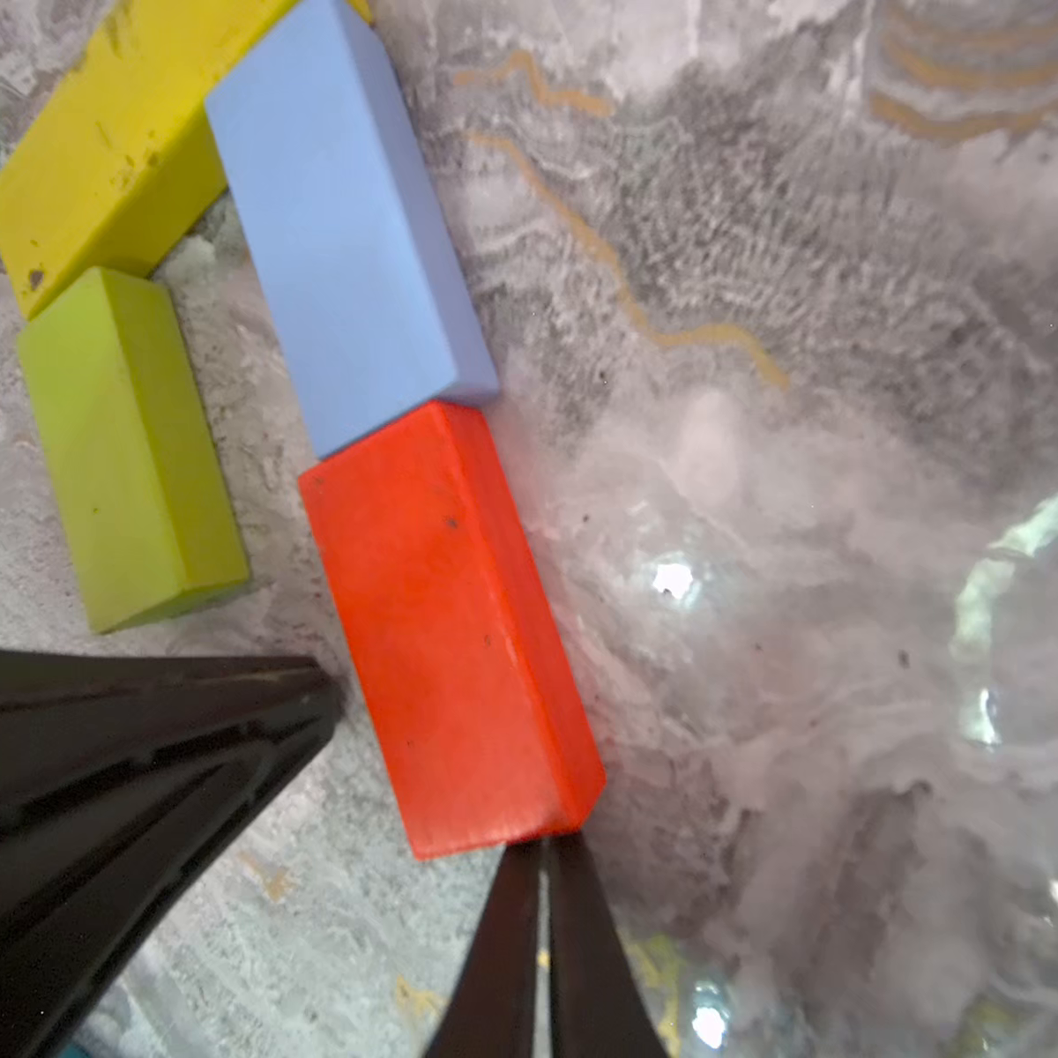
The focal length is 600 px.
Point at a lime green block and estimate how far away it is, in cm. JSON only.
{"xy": [117, 406], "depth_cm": 11.0}
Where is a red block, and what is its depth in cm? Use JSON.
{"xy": [476, 707], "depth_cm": 8.6}
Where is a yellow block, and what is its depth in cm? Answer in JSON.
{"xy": [111, 178], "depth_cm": 10.8}
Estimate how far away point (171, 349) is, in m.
0.119
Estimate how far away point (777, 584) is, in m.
0.083
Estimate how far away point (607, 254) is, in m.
0.089
